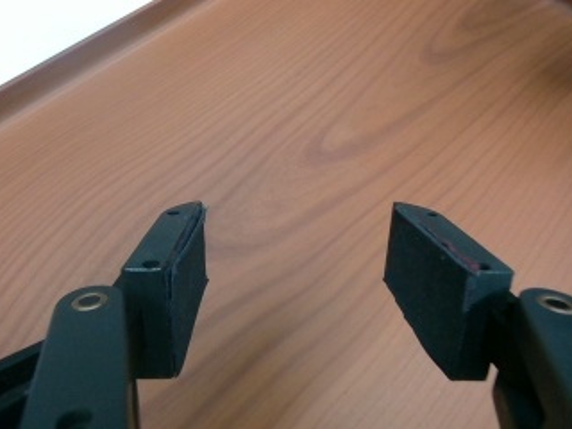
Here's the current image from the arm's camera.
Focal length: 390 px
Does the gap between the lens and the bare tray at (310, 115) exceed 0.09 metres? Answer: Yes.
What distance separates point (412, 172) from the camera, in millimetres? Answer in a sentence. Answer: The range from the camera to point (412, 172) is 192 millimetres.
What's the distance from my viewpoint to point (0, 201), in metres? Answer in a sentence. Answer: From the lens, point (0, 201) is about 0.158 metres away.
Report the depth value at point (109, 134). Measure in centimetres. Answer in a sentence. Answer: Along the camera's viewing axis, point (109, 134) is 17.9 centimetres out.
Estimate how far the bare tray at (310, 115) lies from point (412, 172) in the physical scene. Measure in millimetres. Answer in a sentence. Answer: In the real scene, point (412, 172) and the bare tray at (310, 115) are separated by 58 millimetres, point to point.
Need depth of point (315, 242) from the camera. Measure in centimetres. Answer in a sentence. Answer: The distance between the lens and point (315, 242) is 17.1 centimetres.
